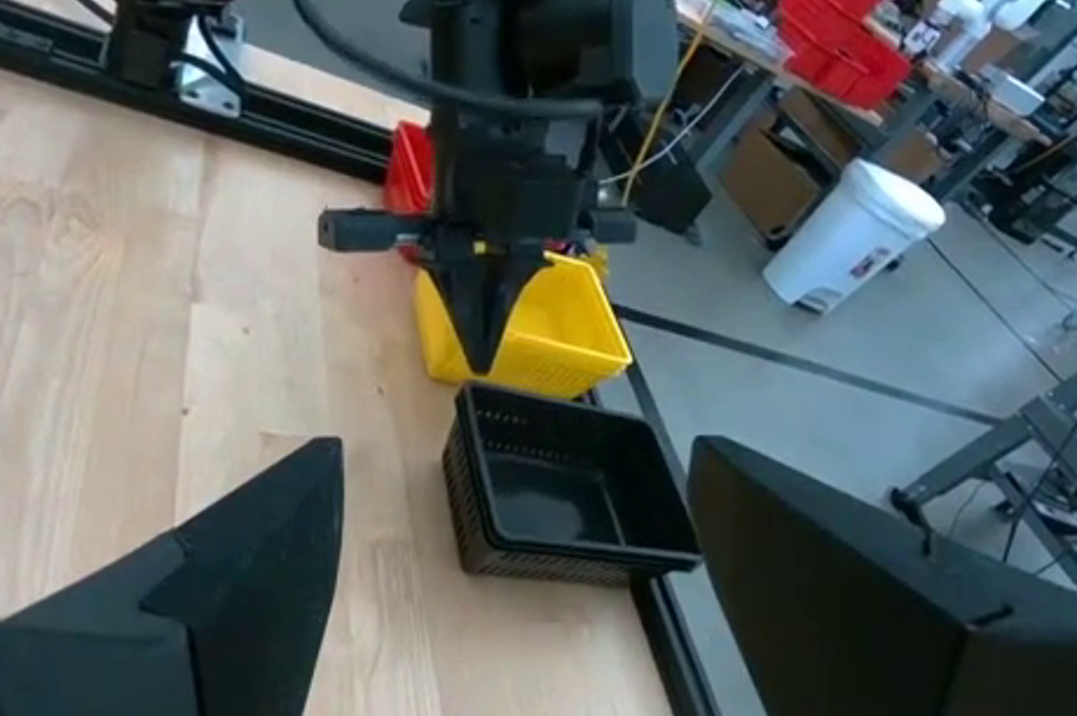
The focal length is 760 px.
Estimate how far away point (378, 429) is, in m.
0.500
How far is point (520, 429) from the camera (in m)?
0.507
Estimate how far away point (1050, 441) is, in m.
2.180
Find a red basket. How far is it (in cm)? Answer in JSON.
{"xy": [410, 160], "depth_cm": 62.4}
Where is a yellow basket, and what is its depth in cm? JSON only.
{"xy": [563, 352], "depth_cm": 53.6}
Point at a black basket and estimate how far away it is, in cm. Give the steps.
Pixel: (567, 504)
Endpoints: (563, 579), (579, 406)
Span in pixels = sqrt((579 - 563)**2 + (579 - 406)**2) = 174 px
Actual span ~ 11.6 cm
Distance from the camera = focal length * actual span / span in pixels = 760 * 11.6 / 174 = 50.7 cm
